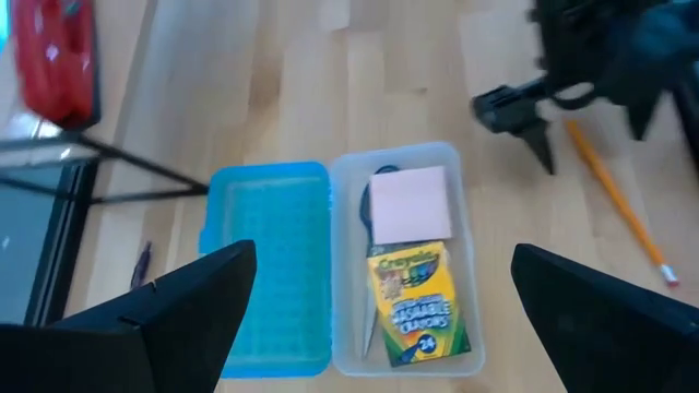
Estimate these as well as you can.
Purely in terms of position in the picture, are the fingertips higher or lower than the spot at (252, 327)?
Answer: higher
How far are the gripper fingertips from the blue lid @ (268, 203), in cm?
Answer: ~32.1 cm
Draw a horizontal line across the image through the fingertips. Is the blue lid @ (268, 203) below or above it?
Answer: above
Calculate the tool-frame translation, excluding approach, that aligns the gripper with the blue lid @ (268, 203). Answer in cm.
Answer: left 10.9 cm; down 8.9 cm
